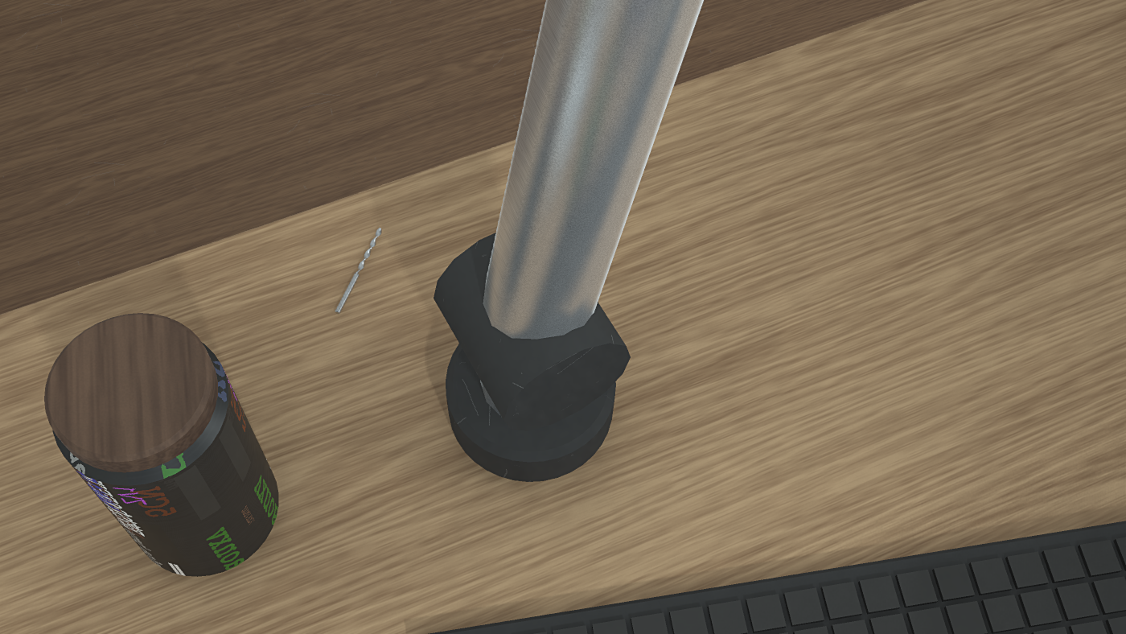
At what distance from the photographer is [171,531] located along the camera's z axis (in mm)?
571

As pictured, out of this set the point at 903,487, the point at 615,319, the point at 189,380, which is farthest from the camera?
the point at 615,319

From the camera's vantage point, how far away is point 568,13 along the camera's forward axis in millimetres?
417

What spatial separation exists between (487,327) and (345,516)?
0.145 metres

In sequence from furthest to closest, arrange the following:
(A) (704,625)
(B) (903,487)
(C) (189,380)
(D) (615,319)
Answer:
1. (D) (615,319)
2. (B) (903,487)
3. (A) (704,625)
4. (C) (189,380)

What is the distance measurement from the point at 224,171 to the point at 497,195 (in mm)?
1216

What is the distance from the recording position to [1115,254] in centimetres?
73.9

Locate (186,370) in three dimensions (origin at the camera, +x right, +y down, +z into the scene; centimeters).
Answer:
(-15.5, 2.2, 52.4)

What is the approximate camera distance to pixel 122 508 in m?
0.549

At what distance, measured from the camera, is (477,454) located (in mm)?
652

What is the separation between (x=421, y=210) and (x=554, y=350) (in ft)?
0.694

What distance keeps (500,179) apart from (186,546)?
0.284 metres

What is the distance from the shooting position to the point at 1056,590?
0.626 meters

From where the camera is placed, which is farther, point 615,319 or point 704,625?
point 615,319

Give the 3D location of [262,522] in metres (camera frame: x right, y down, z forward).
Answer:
(-0.147, 0.101, 0.625)

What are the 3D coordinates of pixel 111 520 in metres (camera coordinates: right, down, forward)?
(-0.229, 0.104, 0.648)

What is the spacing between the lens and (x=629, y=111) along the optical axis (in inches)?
17.48

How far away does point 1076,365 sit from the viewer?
703 millimetres

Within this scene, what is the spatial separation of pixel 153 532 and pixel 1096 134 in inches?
23.15

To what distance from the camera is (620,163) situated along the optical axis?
1.537 ft

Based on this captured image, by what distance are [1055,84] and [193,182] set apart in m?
1.356

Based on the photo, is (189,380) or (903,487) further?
(903,487)
